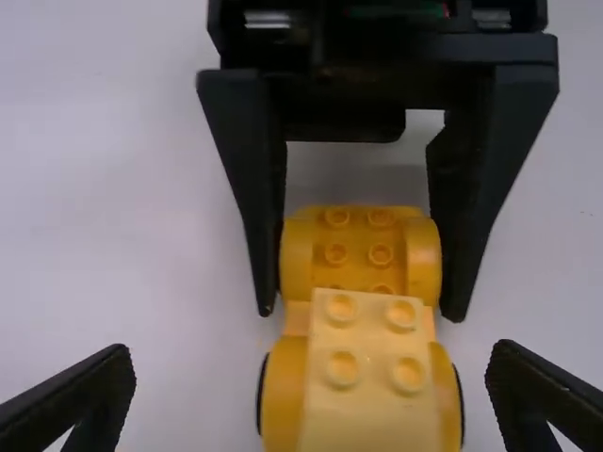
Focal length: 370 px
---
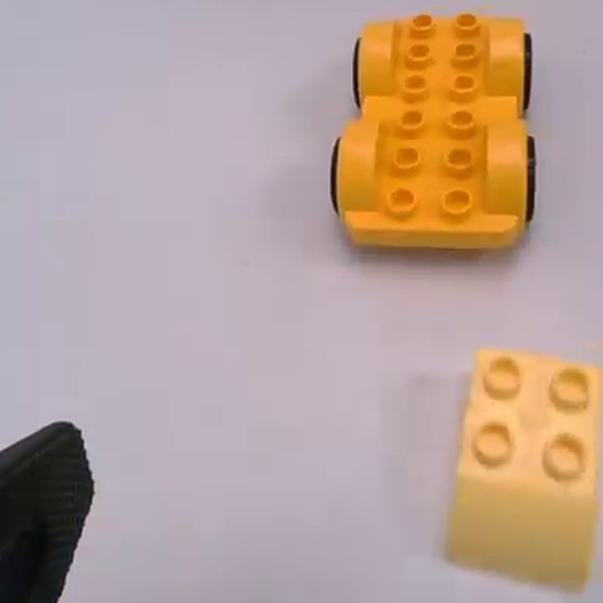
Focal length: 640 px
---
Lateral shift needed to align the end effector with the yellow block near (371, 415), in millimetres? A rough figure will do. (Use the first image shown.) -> right by 15
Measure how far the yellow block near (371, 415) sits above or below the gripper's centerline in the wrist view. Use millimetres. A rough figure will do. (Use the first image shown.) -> down by 10
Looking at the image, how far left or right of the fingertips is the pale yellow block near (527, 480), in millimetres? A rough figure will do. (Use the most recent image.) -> right by 29
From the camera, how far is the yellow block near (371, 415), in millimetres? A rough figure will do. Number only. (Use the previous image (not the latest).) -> 92
